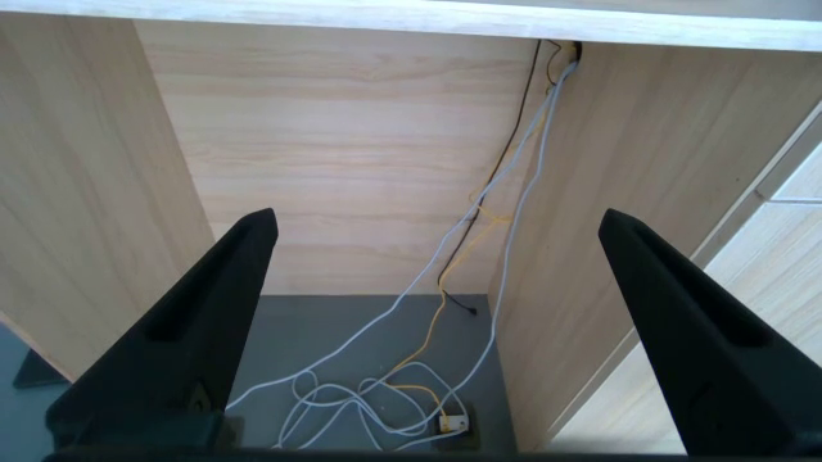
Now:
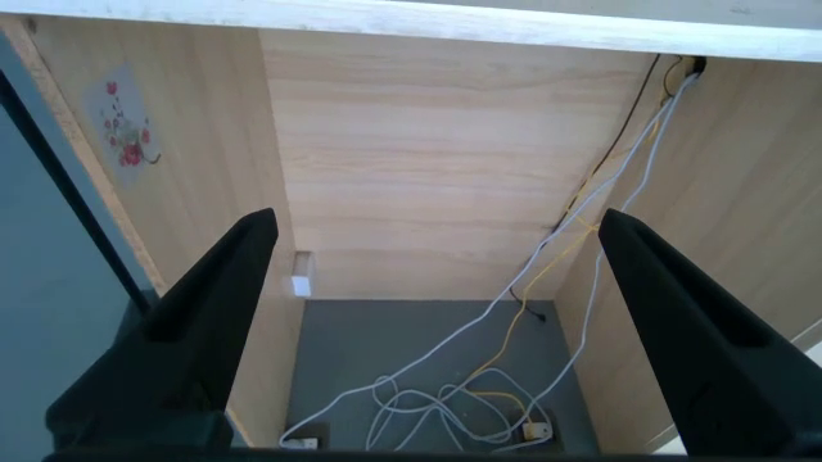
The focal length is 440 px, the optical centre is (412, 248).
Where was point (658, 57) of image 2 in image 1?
[539, 46]
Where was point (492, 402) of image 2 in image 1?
[410, 395]
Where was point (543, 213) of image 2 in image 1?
[458, 206]
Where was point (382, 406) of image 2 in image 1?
[299, 399]
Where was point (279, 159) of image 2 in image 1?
[179, 152]
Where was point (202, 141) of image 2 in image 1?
[26, 128]
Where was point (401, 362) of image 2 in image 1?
[324, 355]
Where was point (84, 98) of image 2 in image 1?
out of view
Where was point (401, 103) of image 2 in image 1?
[290, 95]
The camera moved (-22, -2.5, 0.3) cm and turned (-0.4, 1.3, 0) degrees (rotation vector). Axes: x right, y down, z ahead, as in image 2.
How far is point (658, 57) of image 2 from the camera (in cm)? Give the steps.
In image 1: (539, 46)
Lens distortion: small
Corrected for the turn = (539, 46) rotated by (0.4, -1.3, 0) degrees = (529, 44)
Disparity in x = 529 - 658 = -129 px
Pixels from centre = 529 - 412 = 117 px
Depth = (focal length * move right - pixels from centre * move ahead) / disparity = (440 * (-22) - 117 * 0.3) / (-129) = (-9680 - 35.1) / (-129) = -9715.1 / (-129) = 75.3 cm
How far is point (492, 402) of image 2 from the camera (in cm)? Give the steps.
In image 1: (410, 395)
Lens distortion: small
Corrected for the turn = (410, 395) rotated by (0.4, -1.3, 0) degrees = (400, 392)
Disparity in x = 400 - 492 = -92 px
Pixels from centre = 400 - 412 = -12 px
Depth = (focal length * move right - pixels from centre * move ahead) / disparity = (440 * (-22) - (-12) * 0.3) / (-92) = (-9680 - (-3.6)) / (-92) = -9676.4 / (-92) = 105.2 cm
